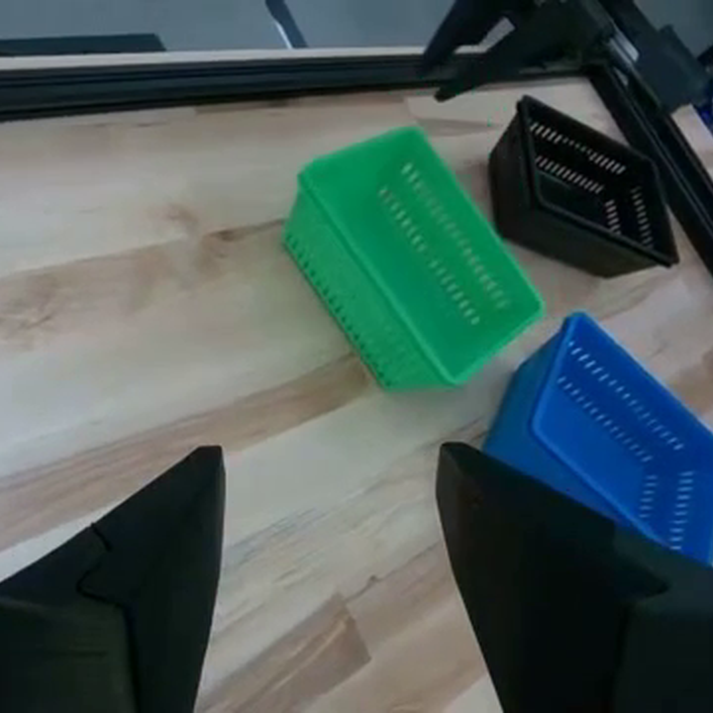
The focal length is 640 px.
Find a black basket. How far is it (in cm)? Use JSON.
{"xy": [575, 177], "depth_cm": 57.5}
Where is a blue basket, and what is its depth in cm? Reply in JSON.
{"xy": [597, 432], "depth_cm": 47.3}
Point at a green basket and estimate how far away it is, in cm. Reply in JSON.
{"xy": [391, 238], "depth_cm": 46.0}
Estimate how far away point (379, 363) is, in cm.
40.0
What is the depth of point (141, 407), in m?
0.340
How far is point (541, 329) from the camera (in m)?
0.509
